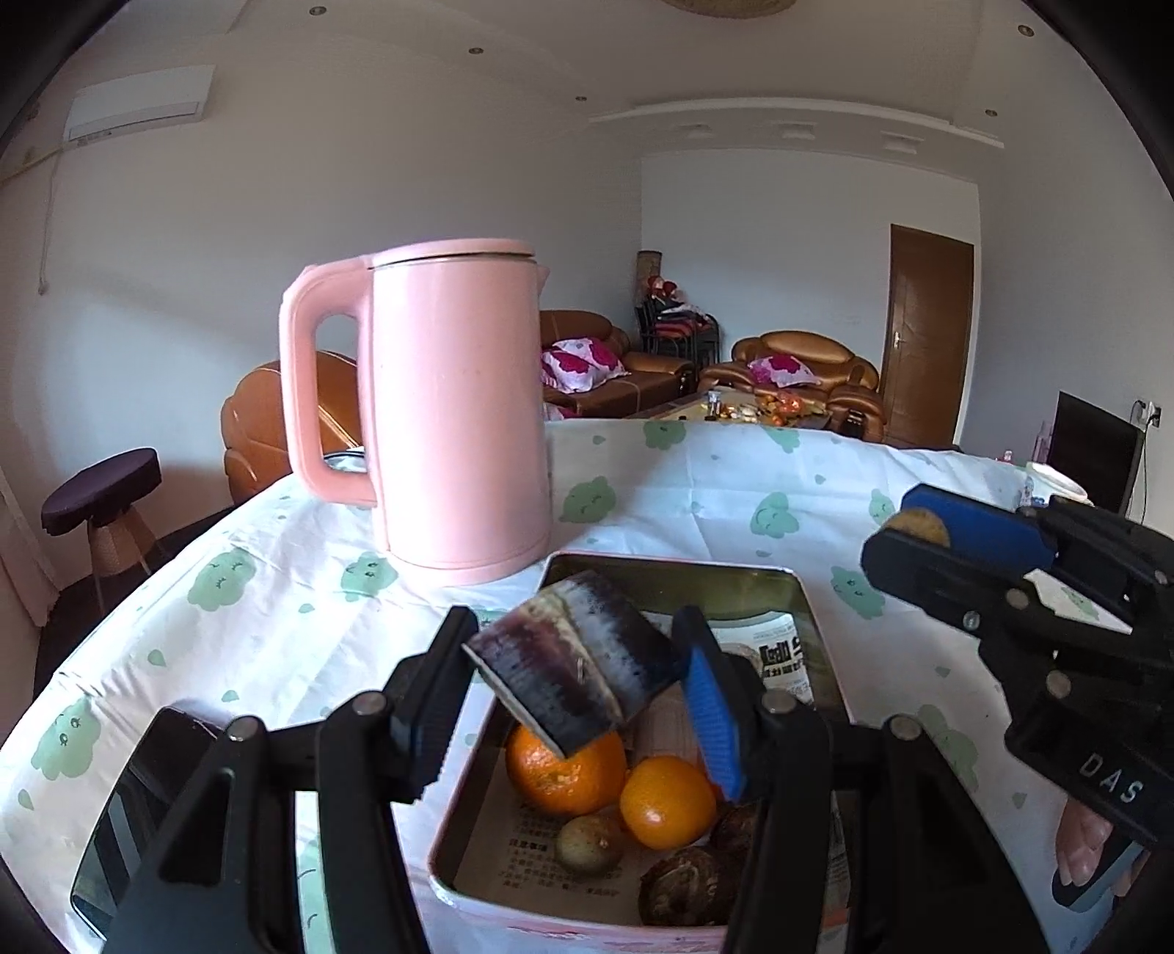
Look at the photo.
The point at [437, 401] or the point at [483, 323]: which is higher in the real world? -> point at [483, 323]
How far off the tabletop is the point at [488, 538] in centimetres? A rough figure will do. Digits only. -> 3
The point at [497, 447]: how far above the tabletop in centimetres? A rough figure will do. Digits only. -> 9
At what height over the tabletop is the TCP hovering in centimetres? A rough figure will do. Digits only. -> 10
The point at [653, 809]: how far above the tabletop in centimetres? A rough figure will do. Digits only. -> 3
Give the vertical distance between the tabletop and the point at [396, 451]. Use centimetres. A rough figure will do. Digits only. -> 9
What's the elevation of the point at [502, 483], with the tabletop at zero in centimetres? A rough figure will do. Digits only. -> 6
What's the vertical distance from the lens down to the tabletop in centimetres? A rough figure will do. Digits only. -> 19
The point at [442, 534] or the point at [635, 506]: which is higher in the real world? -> point at [442, 534]
